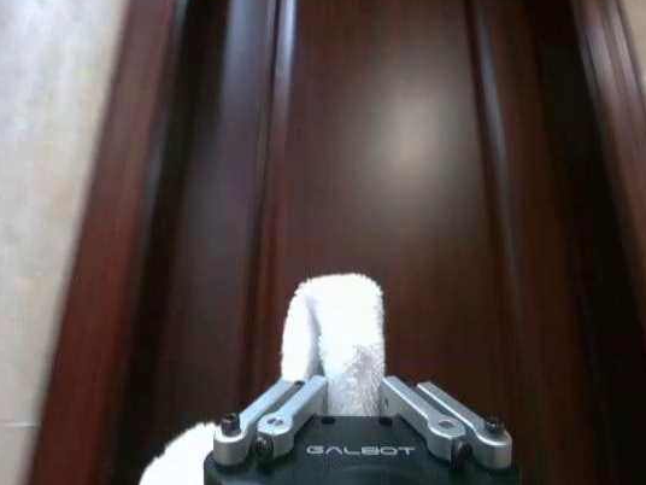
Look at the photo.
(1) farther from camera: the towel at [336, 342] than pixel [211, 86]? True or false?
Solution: False.
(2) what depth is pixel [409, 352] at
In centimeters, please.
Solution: 57.8 centimeters.
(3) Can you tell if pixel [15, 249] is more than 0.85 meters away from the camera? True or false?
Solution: False.
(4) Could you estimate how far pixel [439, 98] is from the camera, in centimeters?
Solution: 71.8 centimeters.
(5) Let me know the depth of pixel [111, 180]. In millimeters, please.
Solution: 499 millimeters.
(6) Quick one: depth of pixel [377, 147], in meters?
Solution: 0.676 meters.
